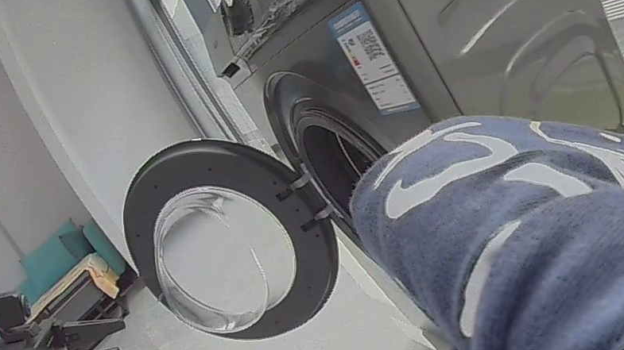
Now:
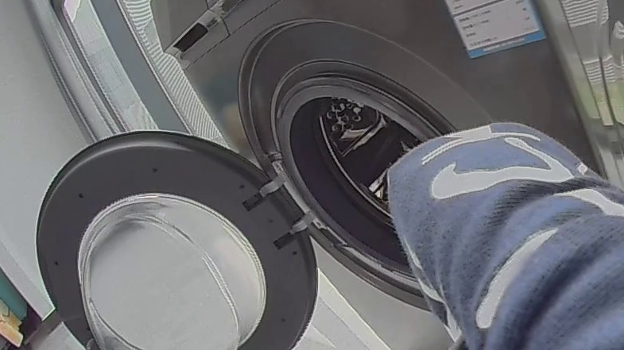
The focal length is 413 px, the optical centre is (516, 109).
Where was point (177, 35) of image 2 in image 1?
[222, 67]
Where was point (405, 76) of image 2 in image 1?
[355, 119]
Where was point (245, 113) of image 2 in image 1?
[274, 128]
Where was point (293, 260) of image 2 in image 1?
[316, 241]
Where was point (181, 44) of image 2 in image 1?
[226, 73]
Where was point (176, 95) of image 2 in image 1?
hidden
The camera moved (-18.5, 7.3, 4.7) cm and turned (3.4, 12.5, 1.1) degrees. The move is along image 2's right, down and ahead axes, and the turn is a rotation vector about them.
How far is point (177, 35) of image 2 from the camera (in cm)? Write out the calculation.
Match in image 1: (222, 67)
Lens distortion: too large to triangulate
Depth by eye ≈ 46.4 cm
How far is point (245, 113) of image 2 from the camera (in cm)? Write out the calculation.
Match in image 1: (274, 128)
Lens distortion: too large to triangulate
Depth by eye ≈ 51.2 cm
